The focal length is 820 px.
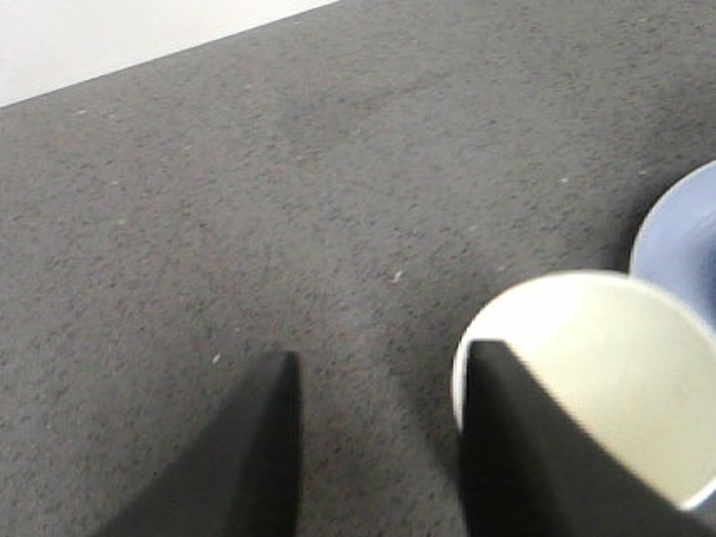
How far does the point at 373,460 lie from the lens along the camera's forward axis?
0.388m

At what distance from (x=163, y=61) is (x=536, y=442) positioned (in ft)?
1.794

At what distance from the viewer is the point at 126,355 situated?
43.8cm

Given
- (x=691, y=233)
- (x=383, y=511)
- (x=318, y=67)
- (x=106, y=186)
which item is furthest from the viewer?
(x=318, y=67)

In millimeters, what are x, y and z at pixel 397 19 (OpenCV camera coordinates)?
(28, -181, 589)

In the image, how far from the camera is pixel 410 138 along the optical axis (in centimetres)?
51.3

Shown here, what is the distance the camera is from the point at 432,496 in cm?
37.5

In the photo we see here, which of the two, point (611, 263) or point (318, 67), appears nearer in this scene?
point (611, 263)

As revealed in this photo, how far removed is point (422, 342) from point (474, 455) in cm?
31.2

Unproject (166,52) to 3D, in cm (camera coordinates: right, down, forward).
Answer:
(-14.2, -16.0, 60.6)

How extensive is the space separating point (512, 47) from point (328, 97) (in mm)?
131

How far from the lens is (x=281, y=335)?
43.5 centimetres

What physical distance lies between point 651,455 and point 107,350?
0.279 m

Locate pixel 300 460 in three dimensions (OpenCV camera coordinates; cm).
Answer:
(-0.8, 2.7, 12.2)

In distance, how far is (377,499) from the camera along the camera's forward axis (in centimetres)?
37.7

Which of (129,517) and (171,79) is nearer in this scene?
(129,517)

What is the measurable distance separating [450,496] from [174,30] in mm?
394

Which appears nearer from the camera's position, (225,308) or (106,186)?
(225,308)

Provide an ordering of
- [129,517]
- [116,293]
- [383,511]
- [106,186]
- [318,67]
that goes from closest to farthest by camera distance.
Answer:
[129,517]
[383,511]
[116,293]
[106,186]
[318,67]

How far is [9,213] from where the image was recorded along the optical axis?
51.2 centimetres

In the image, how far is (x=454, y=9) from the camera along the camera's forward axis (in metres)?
0.589

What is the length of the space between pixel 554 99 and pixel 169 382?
0.288m

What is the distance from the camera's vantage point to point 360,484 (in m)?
0.382
